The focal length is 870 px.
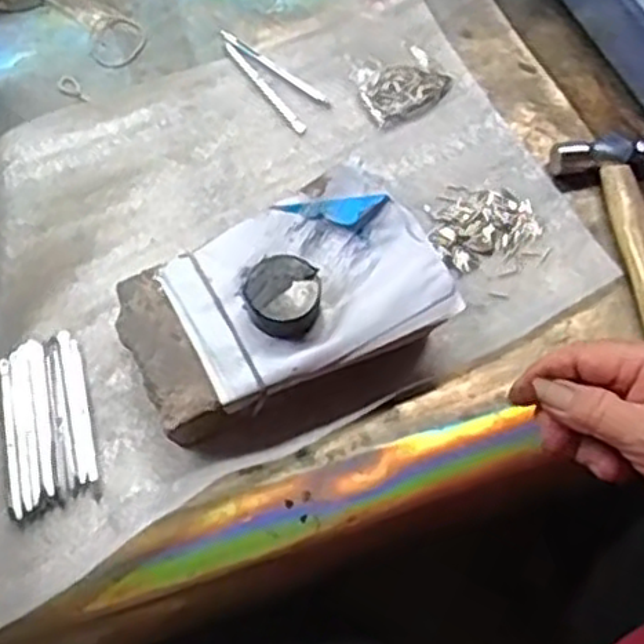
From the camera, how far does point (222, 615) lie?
0.478 m

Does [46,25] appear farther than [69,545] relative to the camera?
Yes

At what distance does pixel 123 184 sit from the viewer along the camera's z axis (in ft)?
1.740

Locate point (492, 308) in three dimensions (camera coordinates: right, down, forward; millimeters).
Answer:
(98, -8, 509)

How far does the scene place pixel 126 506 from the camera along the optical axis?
17.65 inches

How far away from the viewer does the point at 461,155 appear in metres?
0.548

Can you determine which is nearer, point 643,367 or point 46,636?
point 643,367

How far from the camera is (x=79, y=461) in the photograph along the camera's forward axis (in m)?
0.462

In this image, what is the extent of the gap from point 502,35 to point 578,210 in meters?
0.143

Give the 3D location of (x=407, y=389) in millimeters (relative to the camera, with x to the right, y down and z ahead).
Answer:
(46, 37, 485)

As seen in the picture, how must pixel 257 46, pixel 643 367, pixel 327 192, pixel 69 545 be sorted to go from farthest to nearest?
pixel 257 46 > pixel 327 192 > pixel 69 545 > pixel 643 367

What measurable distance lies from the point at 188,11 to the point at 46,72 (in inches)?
4.17

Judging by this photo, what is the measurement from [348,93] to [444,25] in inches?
3.55

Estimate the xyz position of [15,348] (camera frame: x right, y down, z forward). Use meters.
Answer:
(-0.172, 0.014, 0.484)

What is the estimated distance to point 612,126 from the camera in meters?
0.557

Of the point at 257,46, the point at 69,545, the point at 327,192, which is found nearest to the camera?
the point at 69,545

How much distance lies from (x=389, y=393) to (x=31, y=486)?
0.643 ft

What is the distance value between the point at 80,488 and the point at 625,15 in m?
0.417

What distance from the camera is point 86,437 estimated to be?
0.468 metres

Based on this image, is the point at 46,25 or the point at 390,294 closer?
the point at 390,294

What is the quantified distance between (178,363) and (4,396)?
0.104 metres

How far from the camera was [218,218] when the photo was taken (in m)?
0.527

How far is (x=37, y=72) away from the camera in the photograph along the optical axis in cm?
56.7
